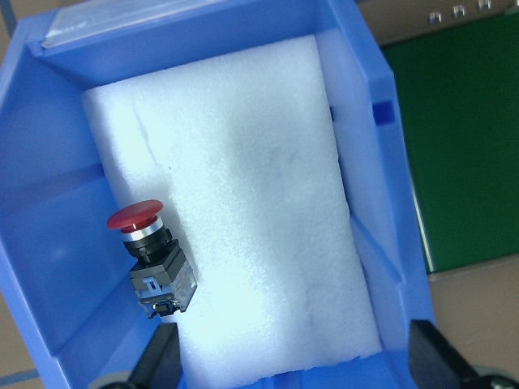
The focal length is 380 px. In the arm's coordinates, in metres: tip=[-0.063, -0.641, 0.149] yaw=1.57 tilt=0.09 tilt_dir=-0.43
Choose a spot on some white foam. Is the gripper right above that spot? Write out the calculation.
White foam: pixel (224, 138)
Spot straight below the gripper: (285, 245)
Offset right in the image ~ -0.042 m
Offset up in the image ~ 0.077 m
Image right, in the arm's axes = (cos(yaw), sin(yaw)) = (cos(1.57), sin(1.57)) = (0.001, 1.000)
Image up, in the arm's axes = (-sin(yaw), cos(yaw)) = (-1.000, 0.001)
Move = offset right * image right + offset up * image up = -0.042 * (0.001, 1.000) + 0.077 * (-1.000, 0.001) = (-0.077, -0.042) m
Goal = tip + move = (-0.063, -0.641) + (-0.077, -0.042) = (-0.140, -0.683) m
Distance to move = sqrt((-0.077)**2 + (-0.042)**2) = 0.088 m
Lined up (within 0.02 m)? 0.088 >= 0.02, so no
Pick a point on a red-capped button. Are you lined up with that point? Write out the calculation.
Red-capped button: pixel (134, 218)
Spot straight below the gripper: (285, 245)
Offset right in the image ~ -0.098 m
Offset up in the image ~ 0.028 m
Image right, in the arm's axes = (cos(yaw), sin(yaw)) = (cos(1.57), sin(1.57)) = (0.001, 1.000)
Image up, in the arm's axes = (-sin(yaw), cos(yaw)) = (-1.000, 0.001)
Move = offset right * image right + offset up * image up = -0.098 * (0.001, 1.000) + 0.028 * (-1.000, 0.001) = (-0.028, -0.098) m
Goal = tip + move = (-0.063, -0.641) + (-0.028, -0.098) = (-0.091, -0.739) m
Distance to move = sqrt((-0.028)**2 + (-0.098)**2) = 0.102 m
Lined up (within 0.02 m)? 0.102 >= 0.02, so no
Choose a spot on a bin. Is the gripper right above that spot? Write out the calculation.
Bin: pixel (85, 328)
Spot straight below the gripper: (285, 245)
Offset right in the image ~ -0.121 m
Offset up in the image ~ -0.031 m
Image right, in the arm's axes = (cos(yaw), sin(yaw)) = (cos(1.57), sin(1.57)) = (0.001, 1.000)
Image up, in the arm's axes = (-sin(yaw), cos(yaw)) = (-1.000, 0.001)
Move = offset right * image right + offset up * image up = -0.121 * (0.001, 1.000) + (-0.031) * (-1.000, 0.001) = (0.031, -0.121) m
Goal = tip + move = (-0.063, -0.641) + (0.031, -0.121) = (-0.032, -0.762) m
Distance to move = sqrt(0.031**2 + (-0.121)**2) = 0.125 m
Lined up (within 0.02 m)? 0.125 >= 0.02, so no
